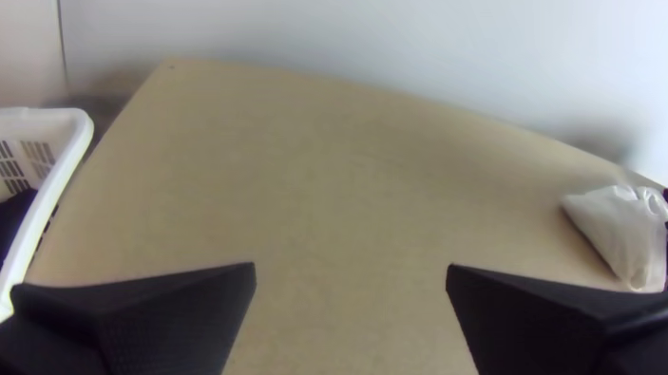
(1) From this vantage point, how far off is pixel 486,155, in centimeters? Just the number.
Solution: 39.0
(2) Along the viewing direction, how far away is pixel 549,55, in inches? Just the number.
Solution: 18.1
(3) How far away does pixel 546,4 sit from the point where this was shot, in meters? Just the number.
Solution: 0.389
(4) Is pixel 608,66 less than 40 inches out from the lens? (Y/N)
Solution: Y.
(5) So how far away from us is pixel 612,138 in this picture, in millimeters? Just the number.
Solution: 581
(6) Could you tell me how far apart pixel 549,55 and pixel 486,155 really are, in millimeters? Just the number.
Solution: 281
